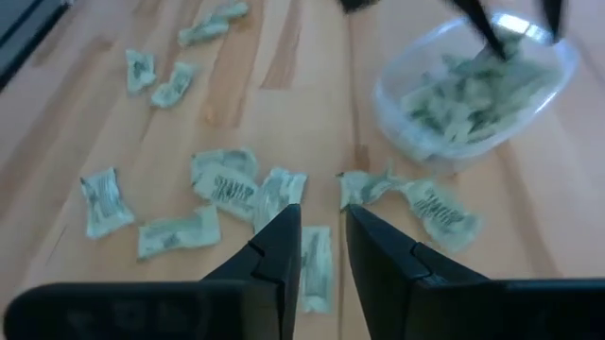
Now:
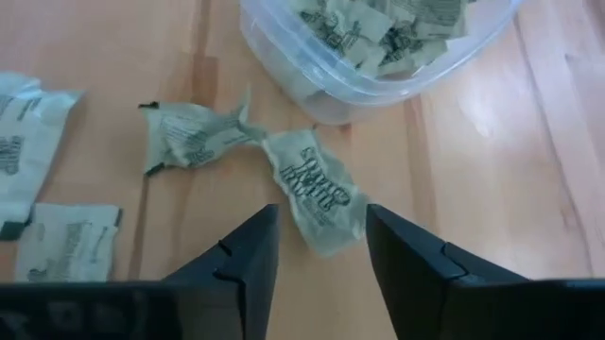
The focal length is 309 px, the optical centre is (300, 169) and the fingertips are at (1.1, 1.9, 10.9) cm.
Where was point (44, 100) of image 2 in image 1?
[294, 178]
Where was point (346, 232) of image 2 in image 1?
[463, 237]
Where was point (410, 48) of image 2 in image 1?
[490, 121]
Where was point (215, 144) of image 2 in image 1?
[376, 191]
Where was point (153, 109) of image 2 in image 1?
[342, 176]
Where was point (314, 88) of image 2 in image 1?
[426, 154]
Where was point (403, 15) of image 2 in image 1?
[483, 102]
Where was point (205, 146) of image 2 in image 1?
[371, 193]
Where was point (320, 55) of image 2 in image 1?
[428, 135]
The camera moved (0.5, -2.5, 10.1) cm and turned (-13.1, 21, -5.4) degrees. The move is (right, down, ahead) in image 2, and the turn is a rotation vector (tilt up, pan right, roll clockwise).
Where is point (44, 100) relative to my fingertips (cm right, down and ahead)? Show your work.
Same point in image 1: (294, 178)
Lens distortion: small
Without the rotation = (294, 178) rotated by (13.1, -21, 5.4) degrees = (175, 97)
Disparity in x = 175 − 44 = 131 px
Pixels from centre = 175 − 300 = -125 px
Depth = (focal length × move right − pixels from centre × move ahead) ÷ disparity = (309 × 0.5 − (-125) × 10.1) ÷ 131 = (154.5 − (-1262.5)) ÷ 131 = 1417 ÷ 131 = 10.8 cm
Right of the camera = (x − centre x) × depth ÷ focal length = (44 − 300) × 10.8 ÷ 309 = -8.9 cm
Down from the camera = (y − centre y) × depth ÷ focal length = (100 − 169) × 10.8 ÷ 309 = -2.4 cm
From the fingertips = (right, down, depth) − fingertips = (-8.9, -2.4, 10.8) − (1.1, 1.9, 10.9) = (-10.0, -4.3, -0.1) cm
Between the fingers? no
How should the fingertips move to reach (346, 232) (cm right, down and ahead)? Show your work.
Same point in image 1: (463, 237)
Lens distortion: small
Without the rotation = (463, 237) rotated by (13.1, -21, 5.4) degrees = (332, 169)
Disparity in y = 169 − 232 = -63 px
Pixels from centre = 169 − 169 = 0 px
Depth = (focal length × move down − pixels from centre × move ahead) ÷ disparity = (309 × (-2.5) − 0 × 10.1) ÷ (-63) = (-772.5 − 0) ÷ (-63) = -772.5 ÷ (-63) = 12.3 cm
Right of the camera = (x − centre x) × depth ÷ focal length = (346 − 300) × 12.3 ÷ 309 = 1.8 cm
Down from the camera = (y − centre y) × depth ÷ focal length = (232 − 169) × 12.3 ÷ 309 = 2.5 cm
From the fingertips = (right, down, depth) − fingertips = (1.8, 2.5, 12.3) − (1.1, 1.9, 10.9) = (0.7, 0.6, 1.4) cm
Between the fingers? maybe
